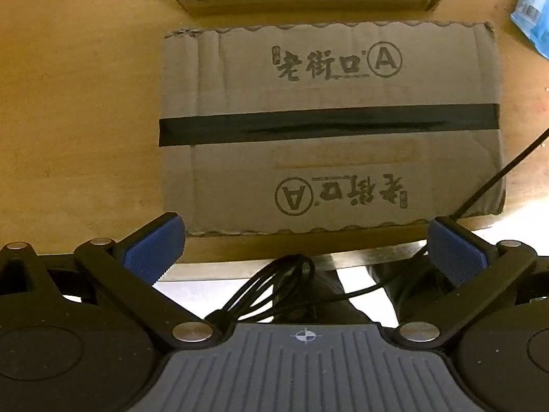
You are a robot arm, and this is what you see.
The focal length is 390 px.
Prompt: If the picture loses rows of pixels from its bottom, does the flat taped cardboard lid outlast the loose pack?
Response: No

Prompt: Splitting the picture with one vertical line so the flat taped cardboard lid and the loose pack land on different sides, which side gets the flat taped cardboard lid: right or left?
Response: Left

Prompt: Suppose a tracker confused the two and placed the flat taped cardboard lid at the loose pack's location. In the image, is its error toward the left or right?
Response: Right

Prompt: After applying np.flipud to the image, which would appear lower, the loose pack or the flat taped cardboard lid?
Response: The loose pack

